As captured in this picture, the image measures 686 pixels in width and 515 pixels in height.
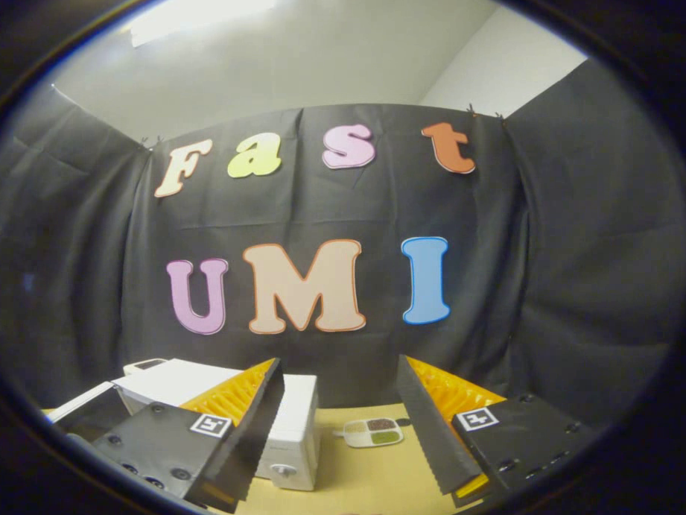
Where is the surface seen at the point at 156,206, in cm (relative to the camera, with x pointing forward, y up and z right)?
(78.2, 25.8, -80.9)

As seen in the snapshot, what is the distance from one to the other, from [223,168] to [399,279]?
0.806 metres

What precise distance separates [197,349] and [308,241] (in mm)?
603

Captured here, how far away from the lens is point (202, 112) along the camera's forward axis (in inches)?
60.55

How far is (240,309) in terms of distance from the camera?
0.705 meters

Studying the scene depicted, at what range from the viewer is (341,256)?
2.333ft

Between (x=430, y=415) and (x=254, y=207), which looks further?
(x=254, y=207)

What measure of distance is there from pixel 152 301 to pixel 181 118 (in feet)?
6.439

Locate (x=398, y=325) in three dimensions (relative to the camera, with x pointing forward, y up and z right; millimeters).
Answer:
(675, -230, 169)

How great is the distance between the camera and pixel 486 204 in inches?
28.06

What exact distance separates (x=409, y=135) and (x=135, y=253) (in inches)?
49.65

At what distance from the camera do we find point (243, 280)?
2.359ft

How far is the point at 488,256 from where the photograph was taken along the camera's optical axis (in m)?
0.676

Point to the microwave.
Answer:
(294, 425)

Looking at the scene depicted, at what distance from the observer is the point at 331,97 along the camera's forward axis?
178.3 centimetres

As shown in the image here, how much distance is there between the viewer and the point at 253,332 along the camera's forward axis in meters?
0.690

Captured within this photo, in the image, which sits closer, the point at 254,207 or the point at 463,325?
the point at 463,325

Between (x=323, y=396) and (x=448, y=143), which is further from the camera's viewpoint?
(x=448, y=143)
